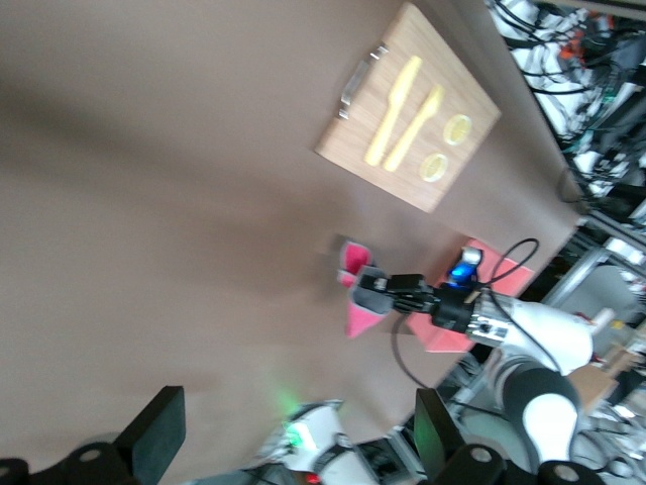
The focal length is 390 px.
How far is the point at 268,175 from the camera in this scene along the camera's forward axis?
22.44 inches

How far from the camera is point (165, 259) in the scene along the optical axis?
0.559 meters

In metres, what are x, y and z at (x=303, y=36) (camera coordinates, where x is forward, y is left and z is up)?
(0.477, 0.028, 0.258)

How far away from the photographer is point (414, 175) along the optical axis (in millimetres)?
729

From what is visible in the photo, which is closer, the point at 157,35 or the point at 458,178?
the point at 157,35

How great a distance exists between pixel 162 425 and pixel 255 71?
437mm

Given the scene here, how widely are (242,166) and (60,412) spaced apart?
0.496m

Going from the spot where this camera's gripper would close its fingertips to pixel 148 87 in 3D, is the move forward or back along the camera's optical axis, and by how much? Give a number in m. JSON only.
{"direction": "forward", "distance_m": 0.256}

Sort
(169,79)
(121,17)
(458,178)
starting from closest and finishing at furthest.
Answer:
1. (121,17)
2. (169,79)
3. (458,178)

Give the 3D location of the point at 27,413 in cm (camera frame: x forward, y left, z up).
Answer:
(58.9, 45.3, -25.3)

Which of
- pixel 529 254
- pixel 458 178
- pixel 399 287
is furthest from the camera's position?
pixel 529 254

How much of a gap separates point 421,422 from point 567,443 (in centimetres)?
56.6

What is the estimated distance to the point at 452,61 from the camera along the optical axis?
61.5cm

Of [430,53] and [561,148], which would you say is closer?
[430,53]

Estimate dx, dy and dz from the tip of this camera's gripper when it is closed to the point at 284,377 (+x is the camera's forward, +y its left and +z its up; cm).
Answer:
(76.4, 9.0, -24.7)

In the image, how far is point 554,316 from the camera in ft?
2.132

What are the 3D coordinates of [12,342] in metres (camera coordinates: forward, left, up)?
(0.508, 0.410, -0.124)

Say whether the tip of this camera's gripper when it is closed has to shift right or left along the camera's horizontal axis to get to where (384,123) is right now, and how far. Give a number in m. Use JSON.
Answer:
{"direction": "right", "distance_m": 0.101}

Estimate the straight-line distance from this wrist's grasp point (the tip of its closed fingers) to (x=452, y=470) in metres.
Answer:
0.079

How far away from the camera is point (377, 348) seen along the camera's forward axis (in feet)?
3.616

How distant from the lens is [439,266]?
3.317 ft

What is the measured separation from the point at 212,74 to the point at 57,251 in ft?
0.928

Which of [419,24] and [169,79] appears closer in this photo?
[169,79]

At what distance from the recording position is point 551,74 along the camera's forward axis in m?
0.789

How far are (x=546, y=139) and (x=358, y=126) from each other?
23.19 inches

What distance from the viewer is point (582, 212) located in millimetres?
1335

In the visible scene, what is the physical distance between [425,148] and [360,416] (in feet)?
3.323
